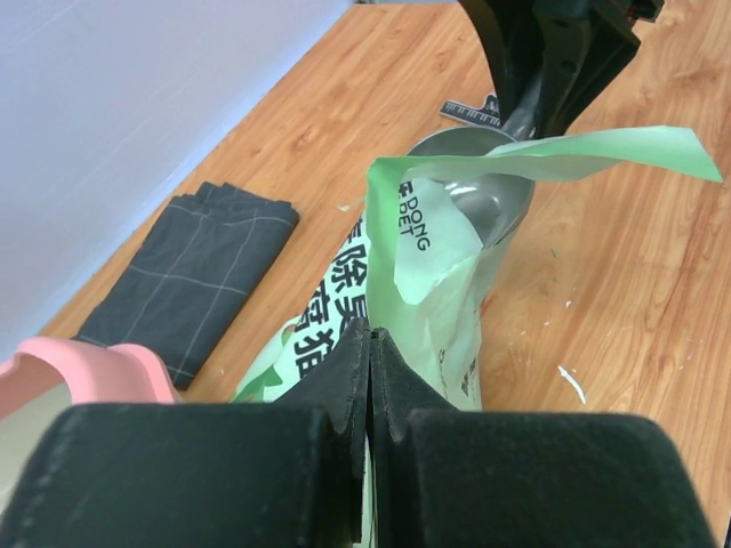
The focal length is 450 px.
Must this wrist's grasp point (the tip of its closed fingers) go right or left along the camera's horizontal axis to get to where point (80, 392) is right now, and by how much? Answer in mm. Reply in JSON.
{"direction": "left", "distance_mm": 196}

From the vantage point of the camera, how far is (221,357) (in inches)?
18.15

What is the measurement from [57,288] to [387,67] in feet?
1.86

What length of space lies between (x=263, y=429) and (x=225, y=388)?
438 mm

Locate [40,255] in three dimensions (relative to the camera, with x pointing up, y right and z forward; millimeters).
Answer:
(30, -430, 571)

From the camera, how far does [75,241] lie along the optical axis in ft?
1.97

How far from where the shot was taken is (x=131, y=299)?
0.51 metres

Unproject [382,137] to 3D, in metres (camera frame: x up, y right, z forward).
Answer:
(0.185, 0.012, 0.587)

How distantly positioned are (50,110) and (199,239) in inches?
9.33

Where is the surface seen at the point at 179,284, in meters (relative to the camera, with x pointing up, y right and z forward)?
(-0.008, -0.218, 0.502)

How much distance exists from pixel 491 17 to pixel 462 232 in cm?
10.4

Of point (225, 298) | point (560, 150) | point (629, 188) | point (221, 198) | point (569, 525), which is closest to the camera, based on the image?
point (569, 525)

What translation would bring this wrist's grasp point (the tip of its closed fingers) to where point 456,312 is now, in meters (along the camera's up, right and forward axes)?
(0.003, 0.038, 0.052)

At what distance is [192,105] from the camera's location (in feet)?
2.21

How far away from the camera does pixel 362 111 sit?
0.63 meters

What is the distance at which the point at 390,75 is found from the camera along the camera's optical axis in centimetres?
66.4

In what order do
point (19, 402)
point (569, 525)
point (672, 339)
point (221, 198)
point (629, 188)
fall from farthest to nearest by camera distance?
1. point (221, 198)
2. point (629, 188)
3. point (19, 402)
4. point (672, 339)
5. point (569, 525)

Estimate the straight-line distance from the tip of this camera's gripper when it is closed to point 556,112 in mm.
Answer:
174

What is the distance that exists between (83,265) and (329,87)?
44.5cm

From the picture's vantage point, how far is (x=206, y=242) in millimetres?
531

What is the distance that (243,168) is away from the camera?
641 mm

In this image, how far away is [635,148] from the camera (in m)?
0.15

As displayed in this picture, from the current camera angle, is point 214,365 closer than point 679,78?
Yes

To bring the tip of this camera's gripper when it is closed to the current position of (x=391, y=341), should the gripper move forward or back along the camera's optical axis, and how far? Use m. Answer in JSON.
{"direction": "back", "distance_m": 0.025}

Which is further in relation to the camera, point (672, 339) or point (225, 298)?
point (225, 298)

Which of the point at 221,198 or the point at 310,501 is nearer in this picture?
the point at 310,501

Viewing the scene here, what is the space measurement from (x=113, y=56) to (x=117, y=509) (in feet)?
2.28
